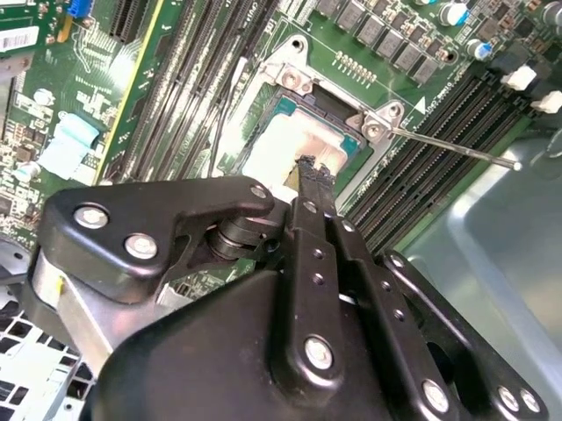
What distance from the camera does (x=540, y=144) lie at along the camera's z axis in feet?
0.543

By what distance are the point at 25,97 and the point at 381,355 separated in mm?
192

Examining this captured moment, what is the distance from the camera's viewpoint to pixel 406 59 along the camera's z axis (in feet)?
0.490

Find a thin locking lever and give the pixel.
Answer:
(456, 148)

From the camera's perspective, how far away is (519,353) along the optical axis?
0.429ft

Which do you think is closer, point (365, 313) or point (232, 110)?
point (365, 313)

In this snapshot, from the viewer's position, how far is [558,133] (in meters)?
0.157

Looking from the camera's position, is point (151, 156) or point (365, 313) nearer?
point (365, 313)

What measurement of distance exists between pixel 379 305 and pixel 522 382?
0.043m

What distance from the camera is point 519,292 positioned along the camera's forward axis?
0.143 meters

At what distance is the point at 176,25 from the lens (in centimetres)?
14.5

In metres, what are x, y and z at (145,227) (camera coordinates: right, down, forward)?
(-0.029, 0.004, 0.074)

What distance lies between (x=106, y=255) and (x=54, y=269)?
14mm

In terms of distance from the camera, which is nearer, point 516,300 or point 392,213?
point 516,300

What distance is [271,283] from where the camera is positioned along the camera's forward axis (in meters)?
0.083

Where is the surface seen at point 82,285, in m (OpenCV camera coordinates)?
(-0.038, 0.015, 0.067)

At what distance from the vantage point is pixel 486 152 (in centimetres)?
17.5

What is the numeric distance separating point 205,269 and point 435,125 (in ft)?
0.432
